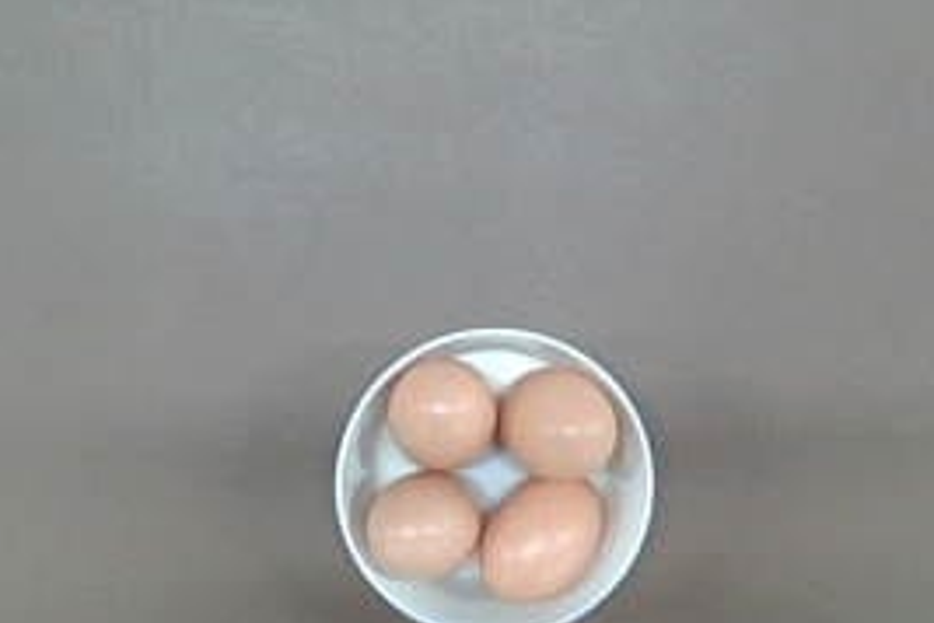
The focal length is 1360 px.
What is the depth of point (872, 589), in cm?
56.5
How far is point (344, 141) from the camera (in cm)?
54.1
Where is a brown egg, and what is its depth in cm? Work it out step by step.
Pixel: (540, 540)
Endpoints: (484, 540), (599, 540)
Apparent span = 599 - 484 = 115 px
Real span ≈ 4.4 cm
Distance from the camera = focal length · real span / apparent span = 1360 · 4.4 / 115 = 52.0 cm
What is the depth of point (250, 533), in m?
0.559
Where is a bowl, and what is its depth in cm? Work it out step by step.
Pixel: (456, 603)
Endpoints: (337, 484), (652, 484)
Apparent span = 652 - 337 = 315 px
Real span ≈ 12.1 cm
Distance from the camera = focal length · real span / apparent span = 1360 · 12.1 / 315 = 52.2 cm
